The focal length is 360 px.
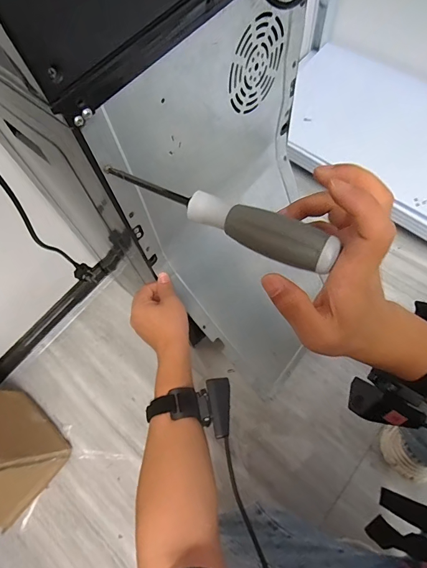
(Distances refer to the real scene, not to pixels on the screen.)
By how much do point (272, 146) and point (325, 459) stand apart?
66.9 cm

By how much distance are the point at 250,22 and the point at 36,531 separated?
99.1 centimetres

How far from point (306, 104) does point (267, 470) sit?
3.869 feet

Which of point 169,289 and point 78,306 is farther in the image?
point 78,306

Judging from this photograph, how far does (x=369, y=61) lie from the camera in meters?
1.084

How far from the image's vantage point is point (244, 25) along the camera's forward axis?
1.162 ft

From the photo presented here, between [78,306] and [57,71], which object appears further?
[78,306]

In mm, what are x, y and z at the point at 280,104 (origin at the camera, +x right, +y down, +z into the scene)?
(93, -250, 501)

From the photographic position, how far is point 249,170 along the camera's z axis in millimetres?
549

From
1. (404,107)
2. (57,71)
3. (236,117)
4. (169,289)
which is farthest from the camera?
(404,107)

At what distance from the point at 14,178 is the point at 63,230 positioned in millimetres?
150

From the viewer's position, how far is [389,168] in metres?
1.270

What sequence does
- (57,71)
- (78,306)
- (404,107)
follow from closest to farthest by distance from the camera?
(57,71) < (78,306) < (404,107)

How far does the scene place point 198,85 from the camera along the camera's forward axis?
1.148 ft

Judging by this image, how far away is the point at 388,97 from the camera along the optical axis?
43.90 inches

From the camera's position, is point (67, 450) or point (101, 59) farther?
point (67, 450)

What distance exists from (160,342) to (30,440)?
1.587 feet

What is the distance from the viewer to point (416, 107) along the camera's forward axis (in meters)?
1.064

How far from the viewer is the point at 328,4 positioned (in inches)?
39.74

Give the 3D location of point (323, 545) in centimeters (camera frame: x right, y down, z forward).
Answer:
(16.1, 38.3, 52.6)

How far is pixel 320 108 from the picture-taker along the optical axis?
1274 millimetres

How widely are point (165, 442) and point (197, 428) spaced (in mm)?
40

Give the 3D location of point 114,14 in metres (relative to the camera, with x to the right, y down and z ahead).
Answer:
(-0.067, -0.183, 0.243)
